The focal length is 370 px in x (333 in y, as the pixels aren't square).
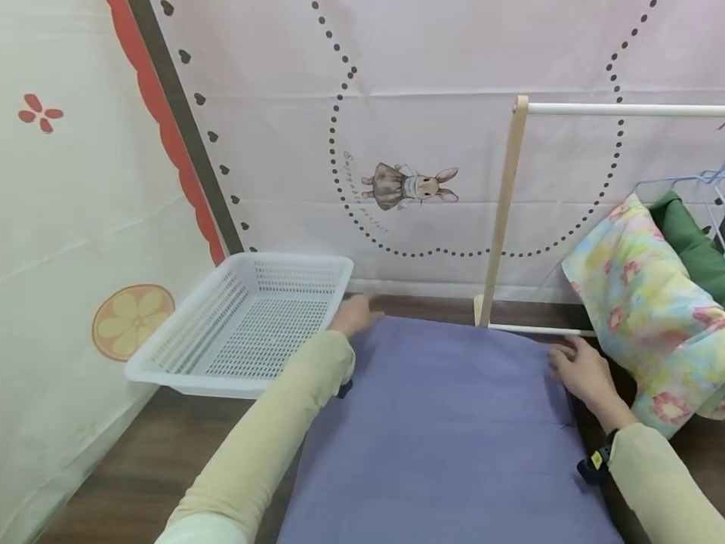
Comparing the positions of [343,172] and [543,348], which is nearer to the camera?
[543,348]

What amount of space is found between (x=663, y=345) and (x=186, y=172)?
30.58 inches

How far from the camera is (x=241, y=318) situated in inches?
31.27

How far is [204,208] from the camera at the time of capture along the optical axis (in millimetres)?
723

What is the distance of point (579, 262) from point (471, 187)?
10.05 inches

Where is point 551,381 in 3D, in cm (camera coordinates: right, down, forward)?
(29.8, 19.5, 54.6)

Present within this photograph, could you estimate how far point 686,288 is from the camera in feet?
1.281

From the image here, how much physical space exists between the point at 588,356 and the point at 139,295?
2.199ft

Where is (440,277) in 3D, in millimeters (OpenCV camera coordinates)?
(170, 12, 782)

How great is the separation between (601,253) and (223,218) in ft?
2.341

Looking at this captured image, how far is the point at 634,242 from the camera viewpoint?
504 mm

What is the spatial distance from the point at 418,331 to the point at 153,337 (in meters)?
0.426

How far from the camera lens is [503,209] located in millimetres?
487

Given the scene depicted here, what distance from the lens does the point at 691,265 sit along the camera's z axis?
1.463 ft

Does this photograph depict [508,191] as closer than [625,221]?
Yes

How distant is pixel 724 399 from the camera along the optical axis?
36.4 cm

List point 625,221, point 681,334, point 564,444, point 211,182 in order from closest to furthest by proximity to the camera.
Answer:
point 681,334
point 564,444
point 625,221
point 211,182

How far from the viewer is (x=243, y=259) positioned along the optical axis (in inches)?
32.60

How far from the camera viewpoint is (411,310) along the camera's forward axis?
91.6 centimetres

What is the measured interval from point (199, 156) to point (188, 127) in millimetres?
52

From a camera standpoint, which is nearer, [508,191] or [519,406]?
[508,191]

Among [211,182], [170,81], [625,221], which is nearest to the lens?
[625,221]

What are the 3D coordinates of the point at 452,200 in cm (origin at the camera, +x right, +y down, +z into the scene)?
(16.6, -14.7, 66.0)
